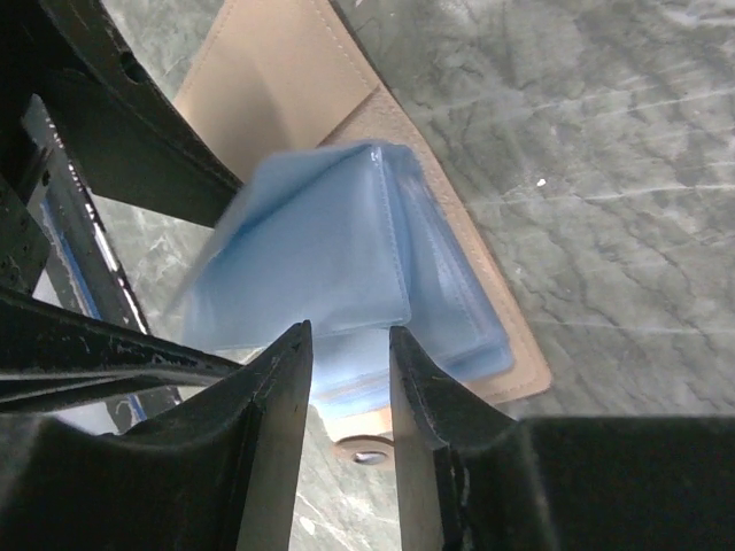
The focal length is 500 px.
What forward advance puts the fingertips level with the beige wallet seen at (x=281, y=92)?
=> 8.7 centimeters
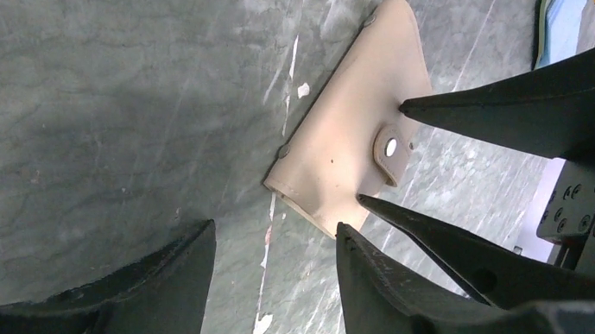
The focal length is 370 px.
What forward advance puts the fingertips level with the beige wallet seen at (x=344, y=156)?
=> 4.1 centimeters
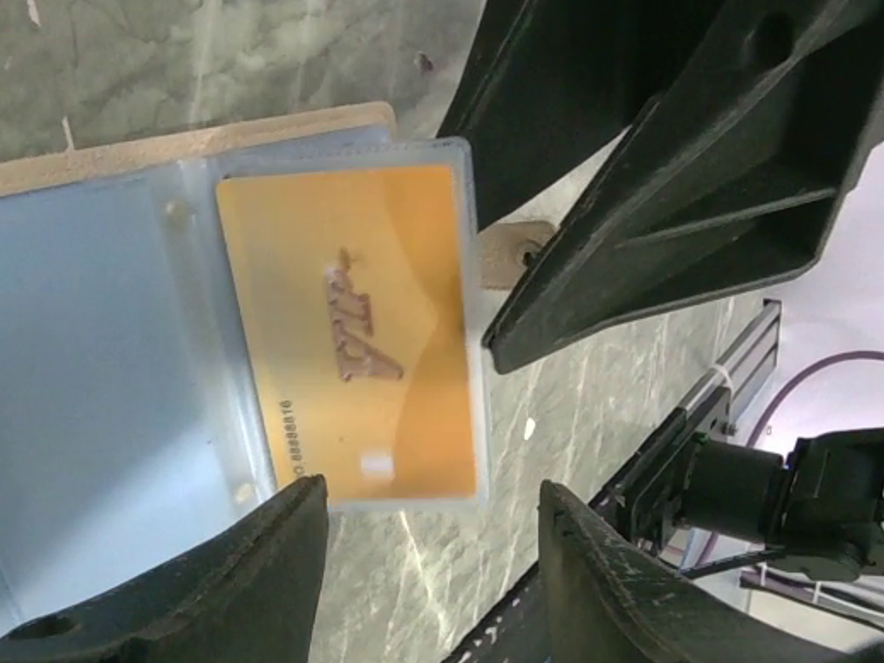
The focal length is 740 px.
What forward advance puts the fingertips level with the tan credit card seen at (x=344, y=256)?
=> 4.8 centimeters
